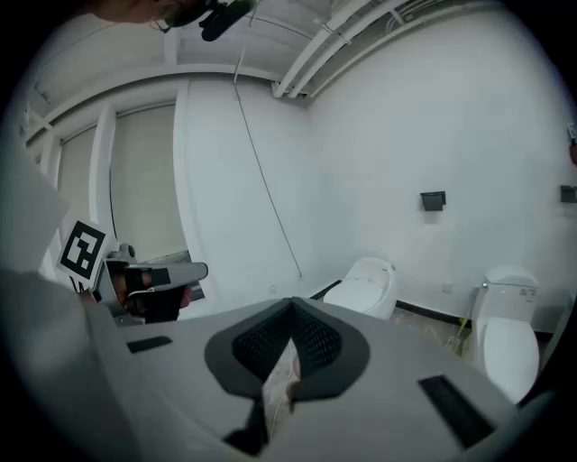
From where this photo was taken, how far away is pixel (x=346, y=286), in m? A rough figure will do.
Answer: approximately 1.03 m
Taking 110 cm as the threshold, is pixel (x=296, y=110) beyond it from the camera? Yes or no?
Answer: yes
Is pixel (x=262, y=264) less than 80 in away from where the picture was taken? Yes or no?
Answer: yes
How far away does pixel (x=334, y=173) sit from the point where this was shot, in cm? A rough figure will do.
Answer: approximately 146 cm
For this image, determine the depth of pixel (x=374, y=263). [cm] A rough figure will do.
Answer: approximately 100 cm
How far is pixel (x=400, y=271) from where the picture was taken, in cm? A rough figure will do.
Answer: approximately 104 cm
